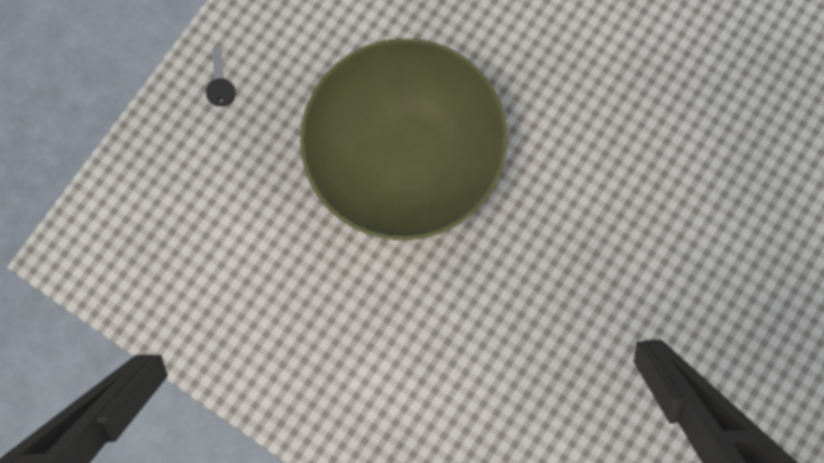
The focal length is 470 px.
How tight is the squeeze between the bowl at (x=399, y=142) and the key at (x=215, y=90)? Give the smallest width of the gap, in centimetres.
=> Around 8.8 centimeters.
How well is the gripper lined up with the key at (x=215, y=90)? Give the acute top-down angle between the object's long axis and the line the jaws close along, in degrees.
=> Around 85 degrees.
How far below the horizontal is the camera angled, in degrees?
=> Around 82 degrees.
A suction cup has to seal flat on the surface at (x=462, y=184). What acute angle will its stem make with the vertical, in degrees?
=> Around 40 degrees.
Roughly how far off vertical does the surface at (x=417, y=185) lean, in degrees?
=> Around 88 degrees.
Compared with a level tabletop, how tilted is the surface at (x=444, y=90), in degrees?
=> Around 46 degrees.
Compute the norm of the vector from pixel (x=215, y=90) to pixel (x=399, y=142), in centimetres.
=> Around 15.6 centimeters.
